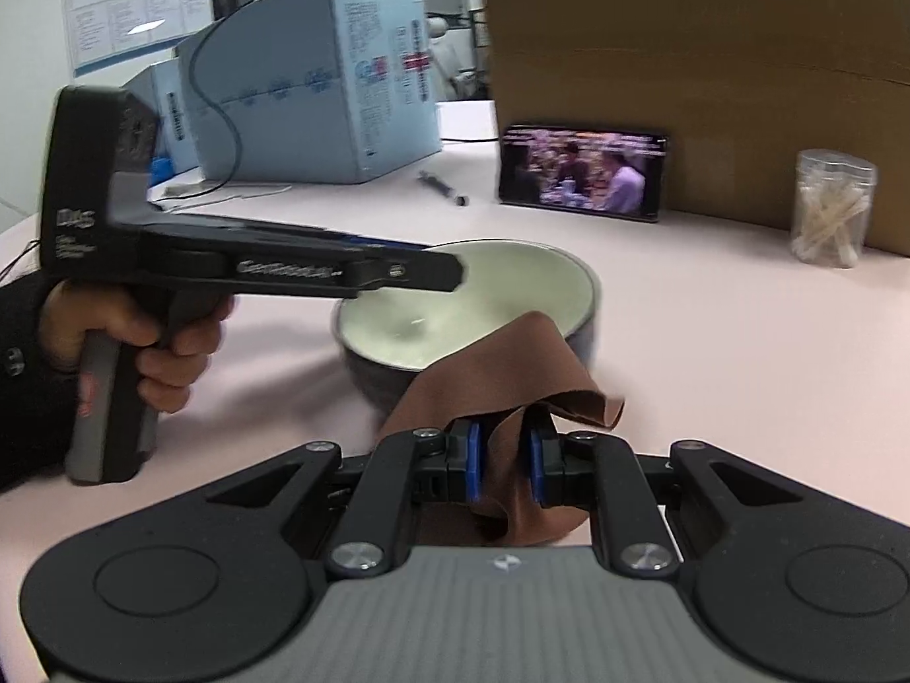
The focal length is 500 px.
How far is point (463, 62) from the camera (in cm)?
315.4
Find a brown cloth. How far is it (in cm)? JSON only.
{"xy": [522, 365], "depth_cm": 12.2}
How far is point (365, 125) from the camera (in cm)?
57.8
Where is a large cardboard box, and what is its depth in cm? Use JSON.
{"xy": [757, 31], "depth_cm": 30.8}
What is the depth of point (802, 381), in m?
0.216
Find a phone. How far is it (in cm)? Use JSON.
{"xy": [588, 171], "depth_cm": 42.7}
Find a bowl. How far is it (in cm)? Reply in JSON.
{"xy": [389, 332], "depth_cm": 22.9}
